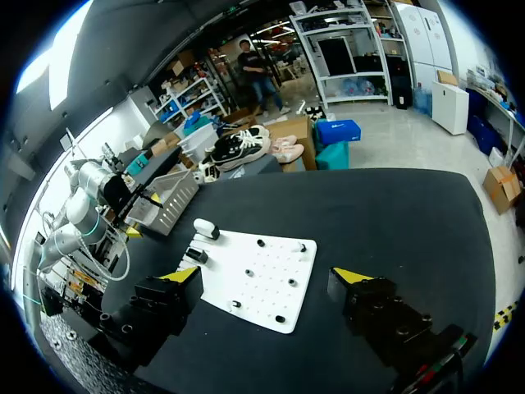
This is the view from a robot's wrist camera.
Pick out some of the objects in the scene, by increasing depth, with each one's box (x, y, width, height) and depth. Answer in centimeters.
1. white pegboard: [179, 230, 138, 103], 26.9 cm
2. gray plastic basket: [127, 171, 72, 65], 50.2 cm
3. black sneaker: [211, 132, 60, 40], 77.5 cm
4. black sneaker: [215, 125, 55, 22], 83.9 cm
5. pink shoe: [272, 144, 32, 19], 88.7 cm
6. pink shoe: [272, 135, 25, 12], 97.9 cm
7. blue box: [317, 120, 44, 25], 113.0 cm
8. blue box: [316, 141, 33, 29], 113.4 cm
9. cardboard box: [267, 117, 50, 54], 114.0 cm
10. white plastic bin: [178, 123, 40, 41], 164.3 cm

